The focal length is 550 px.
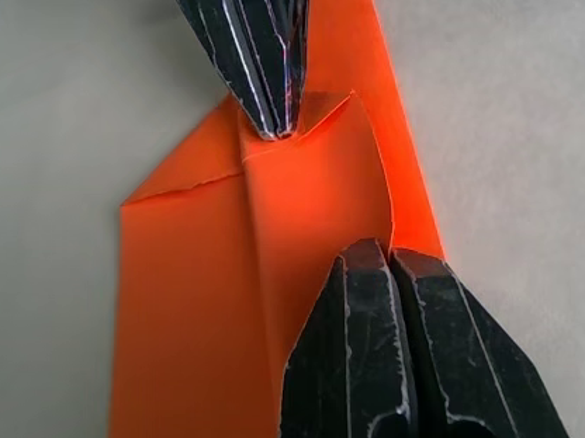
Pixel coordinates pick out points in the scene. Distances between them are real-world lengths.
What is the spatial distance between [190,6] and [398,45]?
47mm

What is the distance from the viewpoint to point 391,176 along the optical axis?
0.368 feet

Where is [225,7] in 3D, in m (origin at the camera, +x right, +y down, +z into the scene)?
(-0.014, -0.045, 0.116)

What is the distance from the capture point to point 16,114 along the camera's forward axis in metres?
0.174

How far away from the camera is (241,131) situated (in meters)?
0.131

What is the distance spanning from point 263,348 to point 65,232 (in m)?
0.067

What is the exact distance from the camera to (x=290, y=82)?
4.65 inches

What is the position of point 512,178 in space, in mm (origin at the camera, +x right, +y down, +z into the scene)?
(43, -8, 102)

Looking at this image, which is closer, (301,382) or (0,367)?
(301,382)

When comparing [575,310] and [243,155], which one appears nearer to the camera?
[575,310]

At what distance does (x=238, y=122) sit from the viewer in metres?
0.133

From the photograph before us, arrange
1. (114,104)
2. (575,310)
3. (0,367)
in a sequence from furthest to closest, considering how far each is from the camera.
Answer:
(114,104) > (0,367) > (575,310)

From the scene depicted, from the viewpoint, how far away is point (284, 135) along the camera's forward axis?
12.3cm

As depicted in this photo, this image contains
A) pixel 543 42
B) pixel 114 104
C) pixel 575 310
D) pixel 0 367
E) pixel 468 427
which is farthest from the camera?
pixel 114 104

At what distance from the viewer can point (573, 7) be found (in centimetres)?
11.3

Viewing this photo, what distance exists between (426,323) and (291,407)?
20 millimetres

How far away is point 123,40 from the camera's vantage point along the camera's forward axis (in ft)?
0.557

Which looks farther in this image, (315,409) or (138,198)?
(138,198)

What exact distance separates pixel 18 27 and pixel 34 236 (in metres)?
0.091

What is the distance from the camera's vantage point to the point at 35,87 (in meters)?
0.176

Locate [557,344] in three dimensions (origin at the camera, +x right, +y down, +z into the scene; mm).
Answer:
(44, 21, 87)

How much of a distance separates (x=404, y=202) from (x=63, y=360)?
8.2 cm

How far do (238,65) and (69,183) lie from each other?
62 millimetres
